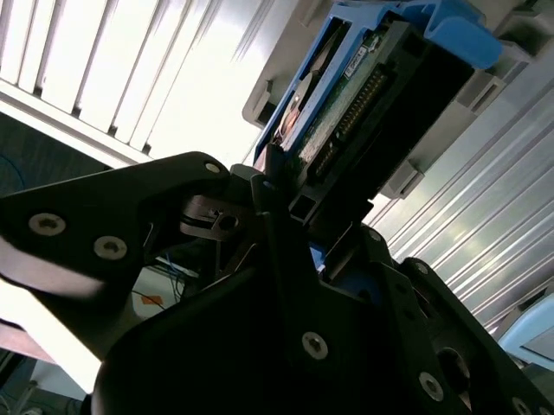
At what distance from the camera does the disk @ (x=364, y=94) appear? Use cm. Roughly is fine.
11 centimetres
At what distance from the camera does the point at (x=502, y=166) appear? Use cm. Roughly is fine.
39 centimetres
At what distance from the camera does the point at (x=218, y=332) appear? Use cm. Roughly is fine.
7 centimetres
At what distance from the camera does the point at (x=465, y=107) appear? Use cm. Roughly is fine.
35 centimetres
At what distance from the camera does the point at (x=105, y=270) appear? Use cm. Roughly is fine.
7 centimetres
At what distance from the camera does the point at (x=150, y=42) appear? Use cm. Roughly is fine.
32 centimetres
